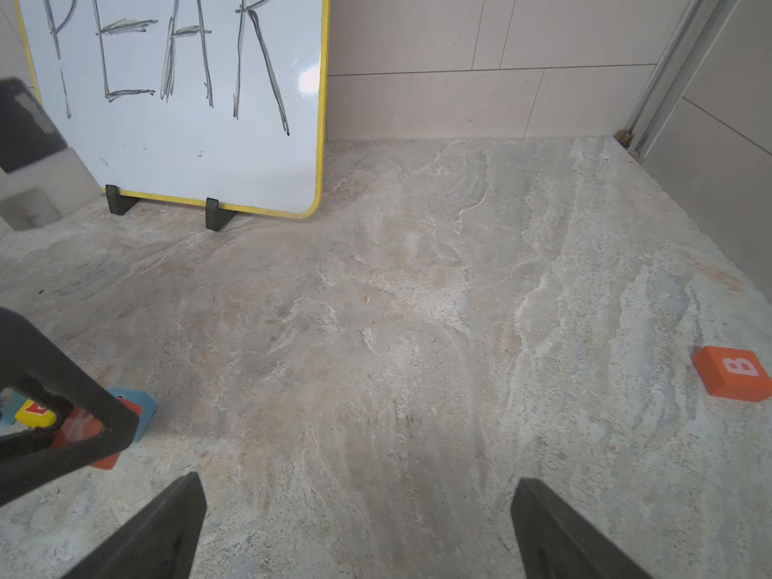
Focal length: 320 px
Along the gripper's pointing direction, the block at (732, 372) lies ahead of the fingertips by 0.121 m.
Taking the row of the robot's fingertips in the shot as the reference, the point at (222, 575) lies below it.
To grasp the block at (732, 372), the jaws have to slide right.
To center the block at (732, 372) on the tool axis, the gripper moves 0.258 m right and 0.048 m down.
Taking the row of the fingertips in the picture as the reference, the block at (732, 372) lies above it.
